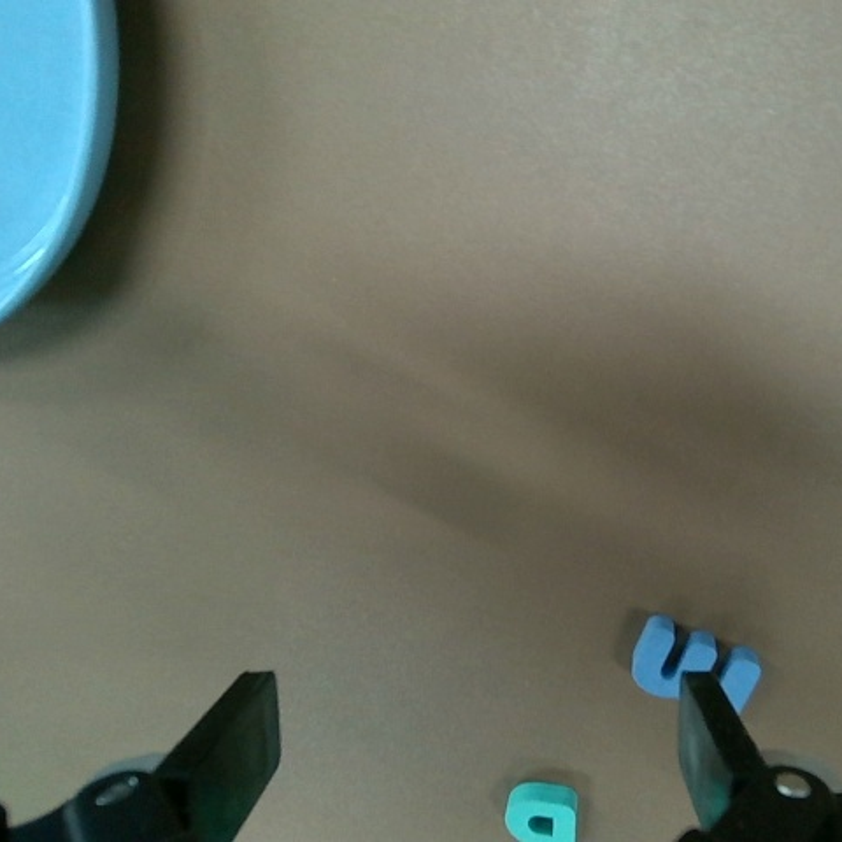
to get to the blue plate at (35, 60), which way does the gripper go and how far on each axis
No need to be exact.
Left: 12 centimetres, then up: 16 centimetres, then forward: 4 centimetres.
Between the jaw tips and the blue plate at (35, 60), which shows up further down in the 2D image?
The jaw tips.
